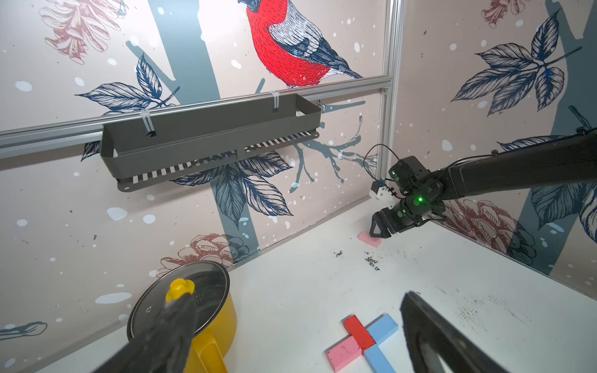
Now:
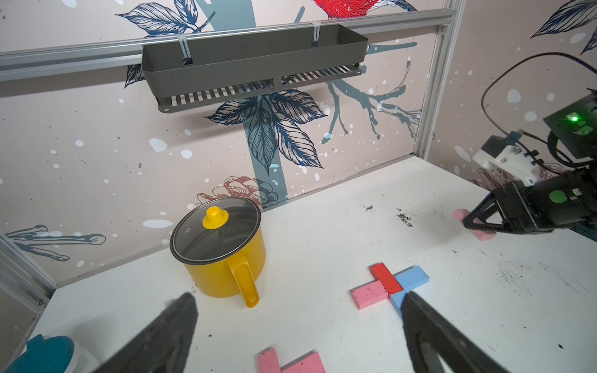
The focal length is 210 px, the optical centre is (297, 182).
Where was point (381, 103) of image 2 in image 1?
[341, 152]
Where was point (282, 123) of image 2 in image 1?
[249, 178]
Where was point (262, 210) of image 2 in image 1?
[233, 267]
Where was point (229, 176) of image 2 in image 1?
[196, 235]
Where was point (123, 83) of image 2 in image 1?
[80, 157]
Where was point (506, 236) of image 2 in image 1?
[458, 271]
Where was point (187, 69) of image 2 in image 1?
[149, 152]
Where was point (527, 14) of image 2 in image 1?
[444, 84]
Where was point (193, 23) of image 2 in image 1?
[157, 98]
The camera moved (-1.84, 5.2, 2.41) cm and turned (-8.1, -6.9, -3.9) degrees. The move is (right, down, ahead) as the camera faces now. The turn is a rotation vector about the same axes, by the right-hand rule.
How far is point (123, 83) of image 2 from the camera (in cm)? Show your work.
Same point in image 1: (80, 157)
Lens distortion: small, but non-square pixels can throw off triangulation
Depth ≈ 41.6 cm
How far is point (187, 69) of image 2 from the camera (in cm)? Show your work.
Same point in image 1: (149, 152)
Lens distortion: small, but non-square pixels can throw off triangulation
Depth ≈ 30.8 cm
